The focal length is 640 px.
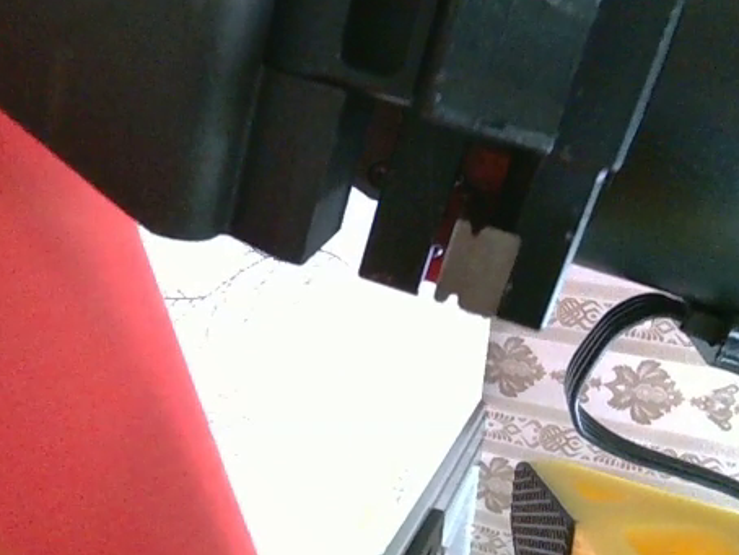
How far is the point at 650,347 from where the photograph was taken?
625 millimetres

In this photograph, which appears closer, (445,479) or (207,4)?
(207,4)

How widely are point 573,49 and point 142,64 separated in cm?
4.1

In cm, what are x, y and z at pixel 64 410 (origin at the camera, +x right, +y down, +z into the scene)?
(-6.5, 2.8, 13.4)

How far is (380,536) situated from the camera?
15.22 inches

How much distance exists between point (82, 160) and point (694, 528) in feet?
0.256

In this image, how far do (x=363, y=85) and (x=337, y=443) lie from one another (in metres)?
0.249

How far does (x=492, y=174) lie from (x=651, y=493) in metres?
0.043

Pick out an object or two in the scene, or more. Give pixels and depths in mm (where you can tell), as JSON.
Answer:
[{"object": "sheet", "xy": [10, 402], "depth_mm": 121}, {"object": "black cable", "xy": [580, 375]}]

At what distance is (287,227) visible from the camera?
0.230 ft

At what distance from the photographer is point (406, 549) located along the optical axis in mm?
450

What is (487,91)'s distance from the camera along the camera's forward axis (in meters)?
0.056

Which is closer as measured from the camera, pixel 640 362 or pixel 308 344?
pixel 308 344

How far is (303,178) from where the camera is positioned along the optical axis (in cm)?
6.8

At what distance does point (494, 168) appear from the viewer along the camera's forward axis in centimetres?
8.0

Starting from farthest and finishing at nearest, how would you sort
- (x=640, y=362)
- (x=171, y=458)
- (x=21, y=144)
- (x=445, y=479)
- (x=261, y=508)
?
1. (x=640, y=362)
2. (x=445, y=479)
3. (x=261, y=508)
4. (x=171, y=458)
5. (x=21, y=144)

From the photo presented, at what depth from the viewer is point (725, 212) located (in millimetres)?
78

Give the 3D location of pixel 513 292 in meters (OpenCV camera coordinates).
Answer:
(0.015, 0.001, 0.065)
